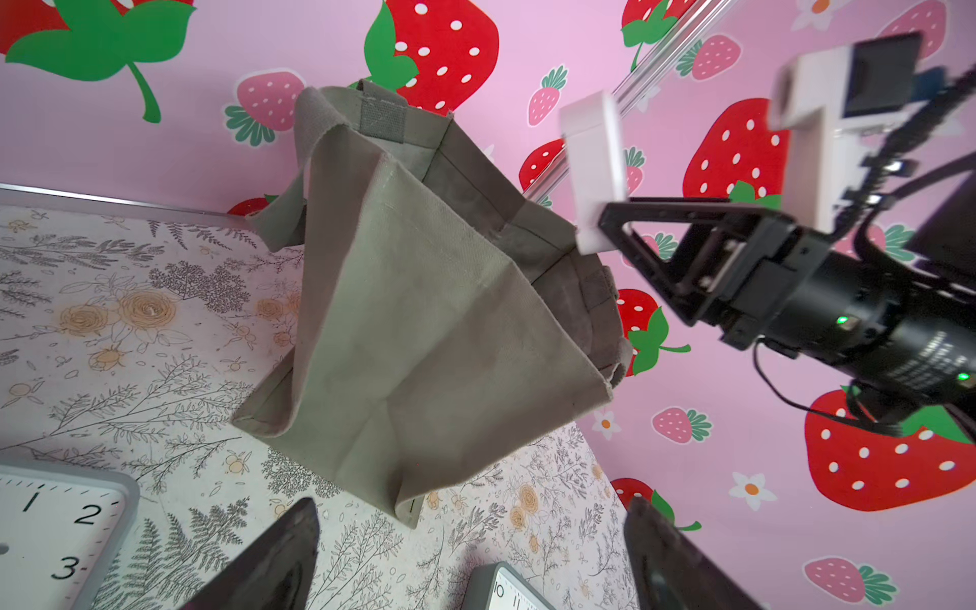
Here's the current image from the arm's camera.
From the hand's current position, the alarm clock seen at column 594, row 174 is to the right.
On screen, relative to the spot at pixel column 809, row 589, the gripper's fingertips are higher.
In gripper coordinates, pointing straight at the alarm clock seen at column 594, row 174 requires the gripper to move up.
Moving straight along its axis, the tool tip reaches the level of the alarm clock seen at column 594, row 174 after 0.163 m.
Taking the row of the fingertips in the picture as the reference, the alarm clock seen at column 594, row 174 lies above it.
